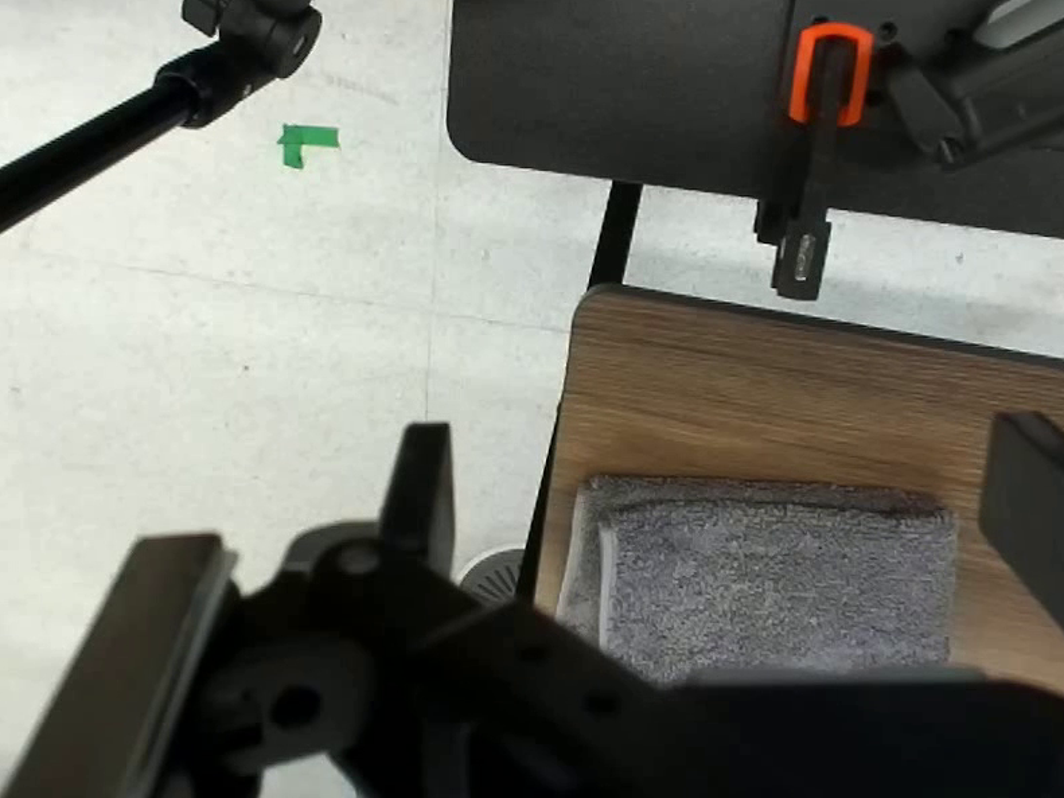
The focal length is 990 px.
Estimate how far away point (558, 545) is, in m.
0.518
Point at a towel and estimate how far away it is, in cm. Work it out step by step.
Location: (786, 576)
Edge pixels: (564, 575), (953, 590)
Span in pixels = sqrt((953 - 564)^2 + (590 - 575)^2) = 389 px
True span ≈ 18.4 cm
Depth = focal length * true span / span in pixels = 990 * 18.4 / 389 = 46.8 cm
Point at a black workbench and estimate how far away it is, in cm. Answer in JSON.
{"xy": [624, 38], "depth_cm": 41.9}
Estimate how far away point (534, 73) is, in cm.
43.1
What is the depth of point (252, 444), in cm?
141.7
